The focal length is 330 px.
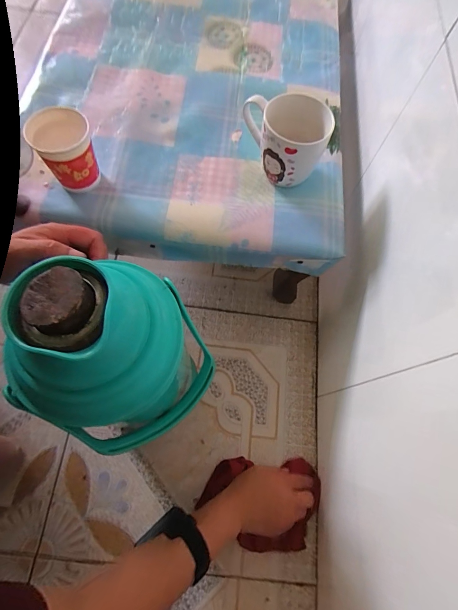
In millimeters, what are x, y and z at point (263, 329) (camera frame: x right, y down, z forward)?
(64, 45, 602)

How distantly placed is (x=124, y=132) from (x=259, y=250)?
262mm

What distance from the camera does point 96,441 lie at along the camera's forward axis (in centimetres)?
34.5

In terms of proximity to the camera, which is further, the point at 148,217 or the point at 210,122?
the point at 210,122

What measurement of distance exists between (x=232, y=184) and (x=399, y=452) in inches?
14.46

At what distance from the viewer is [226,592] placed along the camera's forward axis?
0.46 m

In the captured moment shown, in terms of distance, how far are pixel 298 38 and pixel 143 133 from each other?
32.7cm

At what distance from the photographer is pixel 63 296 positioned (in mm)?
206

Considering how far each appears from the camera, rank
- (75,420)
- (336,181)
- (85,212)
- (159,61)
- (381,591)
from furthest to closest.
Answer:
(159,61) → (336,181) → (85,212) → (381,591) → (75,420)

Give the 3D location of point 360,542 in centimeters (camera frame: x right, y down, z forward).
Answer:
(14.6, 26.4, 36.1)

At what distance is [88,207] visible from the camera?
418mm

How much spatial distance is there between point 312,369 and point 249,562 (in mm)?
304

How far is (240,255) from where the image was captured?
1.414ft

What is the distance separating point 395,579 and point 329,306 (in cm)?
37.7

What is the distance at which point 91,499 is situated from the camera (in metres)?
0.49

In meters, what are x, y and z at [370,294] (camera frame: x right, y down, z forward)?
(0.179, -0.013, 0.414)

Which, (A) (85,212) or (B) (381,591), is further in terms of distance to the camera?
(A) (85,212)

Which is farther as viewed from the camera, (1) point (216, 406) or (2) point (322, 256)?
(1) point (216, 406)

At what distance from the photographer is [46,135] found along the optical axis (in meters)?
0.39

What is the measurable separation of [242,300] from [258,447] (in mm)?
257

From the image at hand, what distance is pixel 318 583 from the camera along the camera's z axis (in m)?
0.46

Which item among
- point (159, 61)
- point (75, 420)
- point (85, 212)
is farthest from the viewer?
point (159, 61)

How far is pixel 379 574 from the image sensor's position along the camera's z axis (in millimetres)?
317
